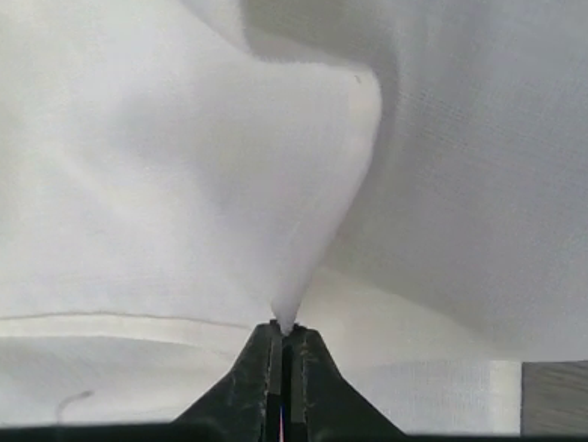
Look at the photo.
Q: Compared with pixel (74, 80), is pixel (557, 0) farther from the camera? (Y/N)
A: N
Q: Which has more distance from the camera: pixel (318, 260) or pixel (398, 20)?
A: pixel (318, 260)
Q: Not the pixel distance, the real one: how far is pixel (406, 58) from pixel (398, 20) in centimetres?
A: 1.0
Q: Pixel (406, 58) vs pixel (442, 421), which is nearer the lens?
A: pixel (406, 58)
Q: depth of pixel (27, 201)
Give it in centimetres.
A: 21.7
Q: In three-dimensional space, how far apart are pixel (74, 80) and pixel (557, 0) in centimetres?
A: 14.7
